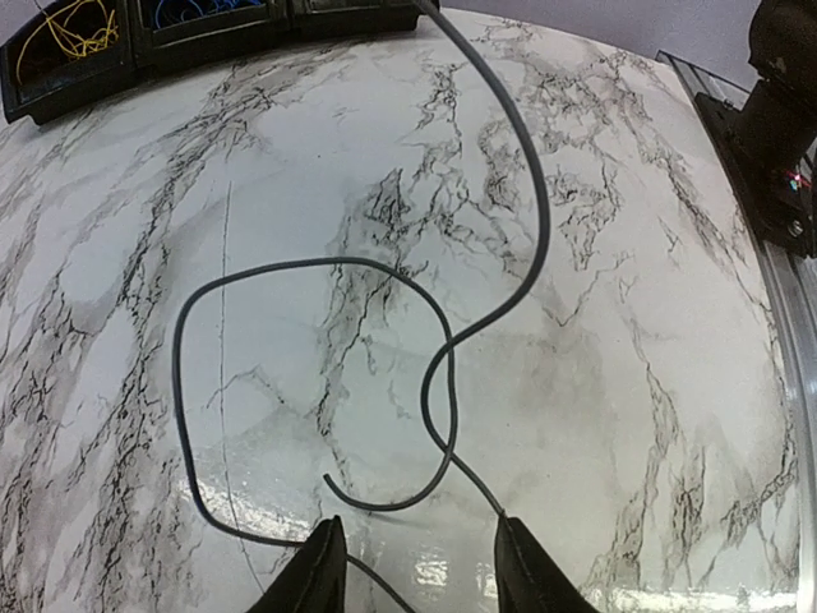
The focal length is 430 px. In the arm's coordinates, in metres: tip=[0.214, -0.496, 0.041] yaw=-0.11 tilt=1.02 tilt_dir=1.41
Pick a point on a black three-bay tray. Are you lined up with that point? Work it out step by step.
Black three-bay tray: pixel (176, 44)
Going straight down, the gripper lands at: (413, 546)
Error right in the image ≈ -0.174 m
Error up in the image ≈ 0.292 m
Image right, in the arm's axes = (cos(yaw), sin(yaw)) = (cos(-0.11), sin(-0.11)) = (0.994, -0.110)
Image up, in the arm's axes = (-sin(yaw), cos(yaw)) = (0.110, 0.994)
Move = error right * image right + error up * image up = -0.174 * (0.994, -0.110) + 0.292 * (0.110, 0.994) = (-0.141, 0.309) m
Target = tip + move = (0.214, -0.496) + (-0.141, 0.309) = (0.073, -0.187) m
Length of the move = sqrt((-0.141)^2 + 0.309^2) = 0.340 m
Lined up (within 0.02 m)? 0.340 >= 0.02, so no
